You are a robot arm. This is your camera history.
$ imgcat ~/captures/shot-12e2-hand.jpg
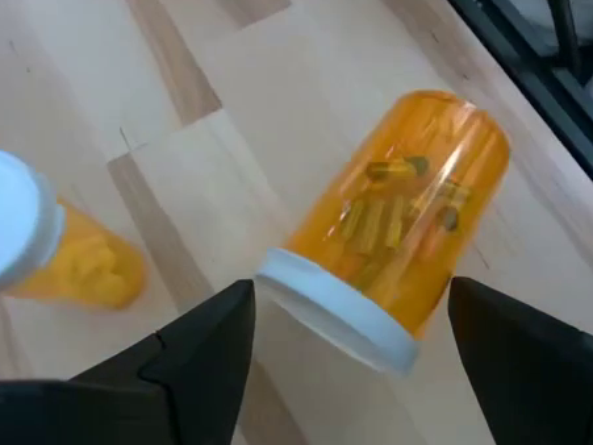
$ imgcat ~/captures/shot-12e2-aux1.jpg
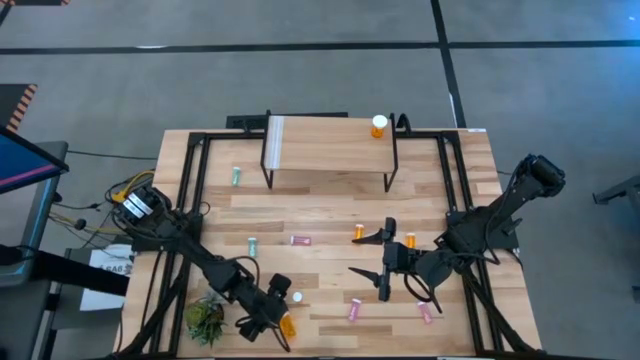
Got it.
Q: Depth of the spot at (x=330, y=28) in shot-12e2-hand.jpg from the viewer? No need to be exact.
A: From where the picture was taken, the spot at (x=330, y=28) in shot-12e2-hand.jpg is about 16cm away.
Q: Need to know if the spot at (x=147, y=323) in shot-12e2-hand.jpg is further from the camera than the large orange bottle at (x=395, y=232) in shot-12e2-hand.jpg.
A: Yes.
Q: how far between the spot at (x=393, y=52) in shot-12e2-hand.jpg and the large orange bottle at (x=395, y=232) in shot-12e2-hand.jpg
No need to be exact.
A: The distance from the spot at (x=393, y=52) in shot-12e2-hand.jpg to the large orange bottle at (x=395, y=232) in shot-12e2-hand.jpg is 9cm.
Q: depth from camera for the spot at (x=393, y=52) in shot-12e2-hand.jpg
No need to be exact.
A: The distance between the lens and the spot at (x=393, y=52) in shot-12e2-hand.jpg is 16cm.
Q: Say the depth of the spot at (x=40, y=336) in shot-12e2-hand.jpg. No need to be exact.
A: From where the picture was taken, the spot at (x=40, y=336) in shot-12e2-hand.jpg is about 13cm away.
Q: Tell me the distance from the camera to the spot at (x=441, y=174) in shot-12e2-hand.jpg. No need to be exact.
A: The camera is separated from the spot at (x=441, y=174) in shot-12e2-hand.jpg by 10cm.
